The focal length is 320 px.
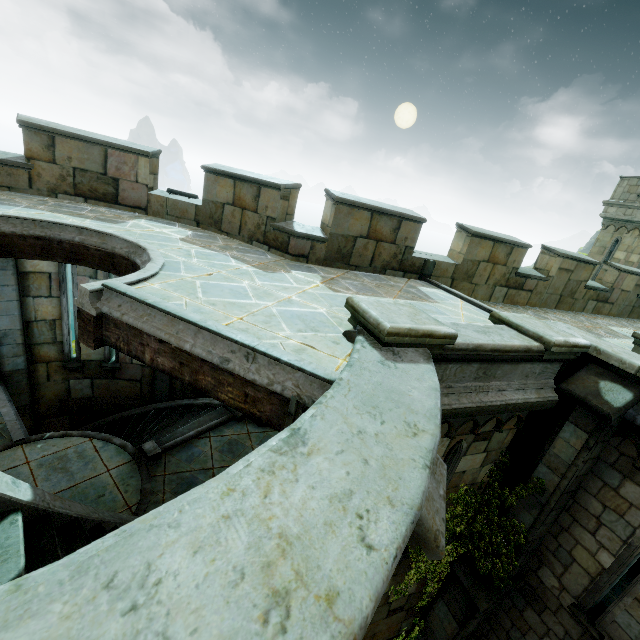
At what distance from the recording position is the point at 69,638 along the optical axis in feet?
2.95

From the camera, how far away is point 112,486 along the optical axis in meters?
6.05

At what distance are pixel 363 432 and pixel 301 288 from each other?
3359 millimetres

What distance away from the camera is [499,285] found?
30.8 feet

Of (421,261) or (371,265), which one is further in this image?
(421,261)

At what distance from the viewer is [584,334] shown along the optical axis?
563cm

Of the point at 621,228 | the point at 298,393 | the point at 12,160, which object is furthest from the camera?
the point at 621,228

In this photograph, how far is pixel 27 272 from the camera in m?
7.50

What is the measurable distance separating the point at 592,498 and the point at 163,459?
8008mm

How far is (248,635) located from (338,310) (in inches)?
146

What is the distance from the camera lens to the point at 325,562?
1241 millimetres

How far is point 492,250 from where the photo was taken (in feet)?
28.5

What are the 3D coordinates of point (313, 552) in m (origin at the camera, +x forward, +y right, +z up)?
(1.27, -0.03, -0.92)

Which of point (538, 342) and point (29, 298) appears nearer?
point (538, 342)

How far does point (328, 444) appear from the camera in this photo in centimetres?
184

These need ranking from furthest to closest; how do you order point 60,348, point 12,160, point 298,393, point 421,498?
point 60,348
point 12,160
point 298,393
point 421,498

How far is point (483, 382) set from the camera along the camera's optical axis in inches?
186

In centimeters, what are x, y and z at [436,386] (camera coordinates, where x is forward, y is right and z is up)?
(279, 102, -58)

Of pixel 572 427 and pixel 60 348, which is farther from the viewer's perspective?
pixel 60 348

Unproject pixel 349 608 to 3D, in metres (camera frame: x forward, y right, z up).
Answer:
(1.12, 0.10, -1.01)

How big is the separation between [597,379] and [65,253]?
28.8ft

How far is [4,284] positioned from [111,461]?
4732mm

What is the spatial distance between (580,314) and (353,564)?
43.8ft
